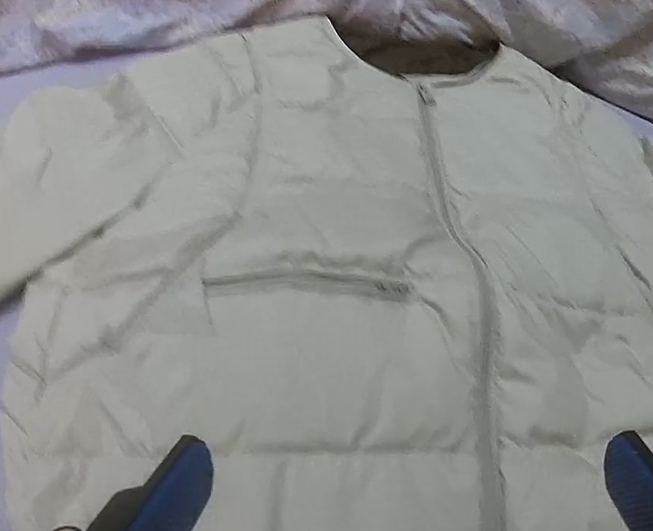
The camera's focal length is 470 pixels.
| the point at (552, 419) camera depth | 236 mm |
| the point at (319, 432) camera depth | 216 mm |
| the point at (580, 291) camera depth | 296 mm |
| the point at (72, 226) camera depth | 315 mm |
| the point at (570, 15) camera depth | 438 mm |
| the point at (588, 195) camera depth | 367 mm |
| the point at (165, 70) z distance from camera | 415 mm |
| real distance the point at (552, 419) to the point at (72, 226) | 347 mm |
